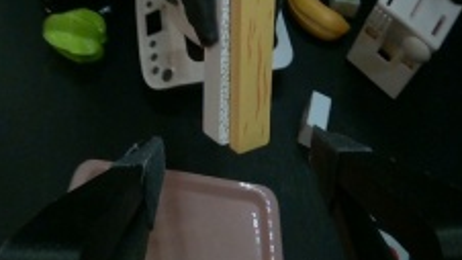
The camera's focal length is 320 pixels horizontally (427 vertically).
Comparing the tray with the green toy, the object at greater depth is the green toy.
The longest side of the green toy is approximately 74mm.
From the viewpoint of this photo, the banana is 445mm away.
